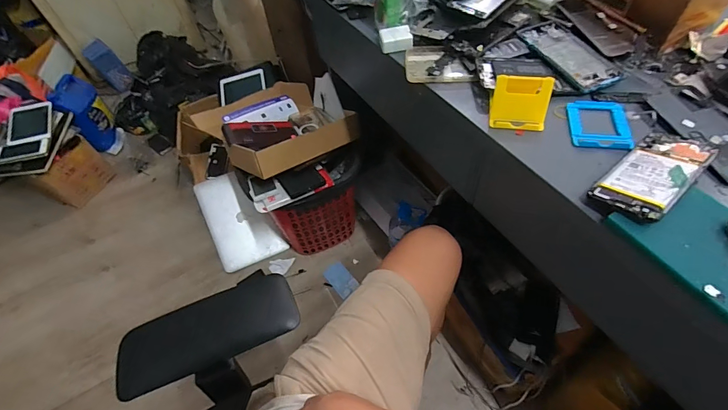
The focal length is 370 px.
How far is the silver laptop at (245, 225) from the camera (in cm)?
126.5
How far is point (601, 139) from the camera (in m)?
0.495
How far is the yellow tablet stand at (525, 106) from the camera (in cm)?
50.3
